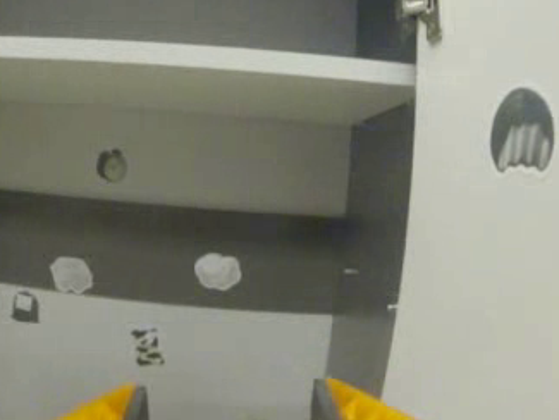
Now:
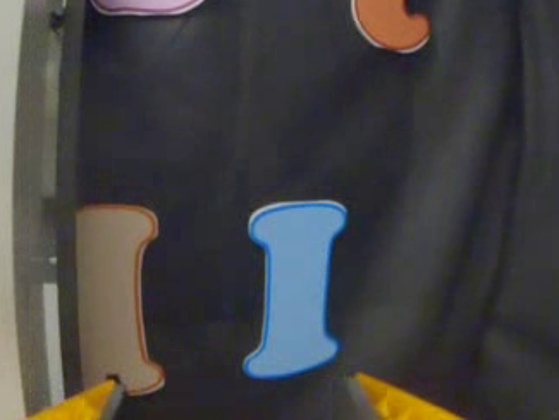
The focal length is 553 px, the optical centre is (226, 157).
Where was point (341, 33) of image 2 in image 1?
out of view
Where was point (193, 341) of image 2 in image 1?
hidden
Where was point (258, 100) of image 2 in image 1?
hidden
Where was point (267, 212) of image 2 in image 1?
hidden
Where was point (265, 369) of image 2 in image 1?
hidden
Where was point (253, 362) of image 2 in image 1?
hidden
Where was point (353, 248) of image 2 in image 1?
out of view
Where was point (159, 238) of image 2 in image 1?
hidden
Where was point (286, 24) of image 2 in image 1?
out of view
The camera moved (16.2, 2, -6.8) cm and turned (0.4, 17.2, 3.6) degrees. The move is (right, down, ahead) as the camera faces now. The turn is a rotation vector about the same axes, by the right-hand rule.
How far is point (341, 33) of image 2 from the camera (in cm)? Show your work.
Same point in image 1: out of view, so can't triangulate
Depth by eye ~ 79.0 cm
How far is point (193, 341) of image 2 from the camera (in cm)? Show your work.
Same point in image 1: hidden, so can't triangulate
Depth by eye ~ 72.4 cm
